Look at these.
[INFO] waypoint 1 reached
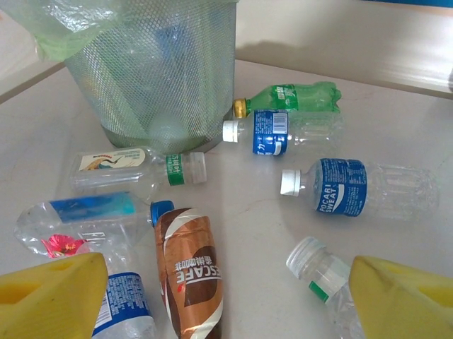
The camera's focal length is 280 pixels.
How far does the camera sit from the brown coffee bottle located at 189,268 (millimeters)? 240 millimetres
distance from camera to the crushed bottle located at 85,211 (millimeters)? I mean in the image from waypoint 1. 301 millimetres
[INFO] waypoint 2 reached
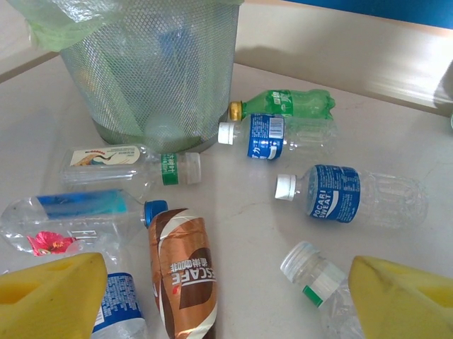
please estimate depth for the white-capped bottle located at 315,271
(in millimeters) 251 millimetres
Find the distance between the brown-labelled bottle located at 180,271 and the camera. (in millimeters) 235 millimetres
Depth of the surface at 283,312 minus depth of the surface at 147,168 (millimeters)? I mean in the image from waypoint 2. -59 millimetres
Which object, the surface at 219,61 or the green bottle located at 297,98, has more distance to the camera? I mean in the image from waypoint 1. The green bottle located at 297,98
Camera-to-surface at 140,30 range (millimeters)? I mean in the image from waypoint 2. 257 millimetres
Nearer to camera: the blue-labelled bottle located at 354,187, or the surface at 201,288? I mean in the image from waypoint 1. The surface at 201,288
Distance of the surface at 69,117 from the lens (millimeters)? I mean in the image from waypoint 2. 471 millimetres
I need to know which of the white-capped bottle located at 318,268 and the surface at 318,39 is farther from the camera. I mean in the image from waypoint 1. The surface at 318,39
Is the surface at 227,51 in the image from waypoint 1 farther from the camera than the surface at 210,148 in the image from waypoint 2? Nope
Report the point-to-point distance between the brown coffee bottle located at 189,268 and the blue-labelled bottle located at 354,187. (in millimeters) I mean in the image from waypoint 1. 186 millimetres
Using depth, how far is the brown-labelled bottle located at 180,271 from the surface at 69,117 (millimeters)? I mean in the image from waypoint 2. 372 millimetres
